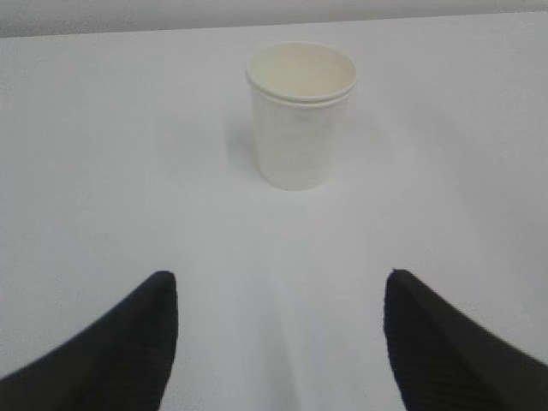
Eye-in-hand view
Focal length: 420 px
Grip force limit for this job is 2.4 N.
In this picture, how far from the camera is the paper cup at (300, 114) in cm? A rough figure will do.
~25 cm
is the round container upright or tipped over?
It's standing upright.
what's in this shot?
A cream-coloured cup-like container sits on a plain white surface, with two dark, blurry gripper fingers at the bottom of the frame.
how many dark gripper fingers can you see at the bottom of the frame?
Two fingers
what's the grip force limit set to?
2.4 N
